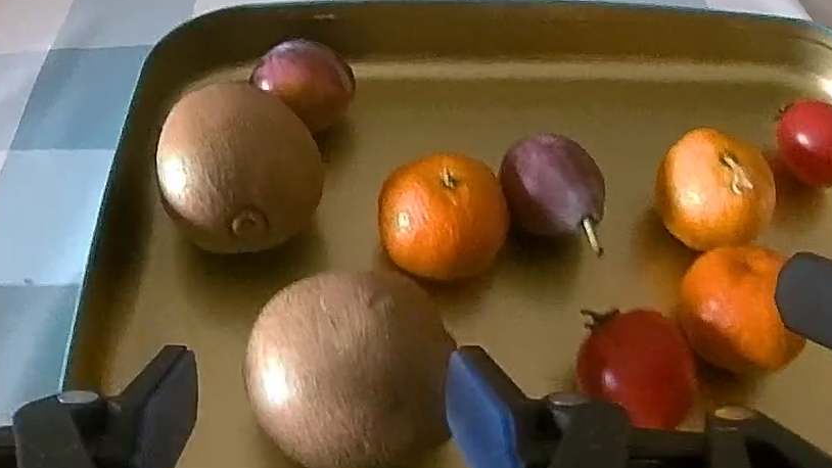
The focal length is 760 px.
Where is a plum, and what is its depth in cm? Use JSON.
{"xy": [553, 185], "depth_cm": 23.4}
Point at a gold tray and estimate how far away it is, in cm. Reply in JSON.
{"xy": [468, 74], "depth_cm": 30.8}
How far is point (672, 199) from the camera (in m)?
0.24
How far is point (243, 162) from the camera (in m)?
0.23
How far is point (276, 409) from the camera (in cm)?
18.3
